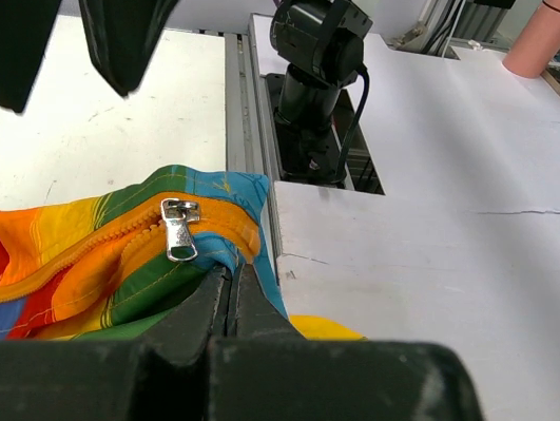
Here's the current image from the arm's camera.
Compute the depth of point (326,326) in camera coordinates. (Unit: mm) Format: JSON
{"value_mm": 264}

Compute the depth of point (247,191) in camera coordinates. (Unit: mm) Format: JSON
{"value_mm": 165}

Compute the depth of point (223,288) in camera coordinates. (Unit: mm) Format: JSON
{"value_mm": 115}

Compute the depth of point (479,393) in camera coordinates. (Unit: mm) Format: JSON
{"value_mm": 308}

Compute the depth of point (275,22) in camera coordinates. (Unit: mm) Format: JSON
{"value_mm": 398}

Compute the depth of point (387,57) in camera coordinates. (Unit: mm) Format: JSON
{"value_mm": 686}

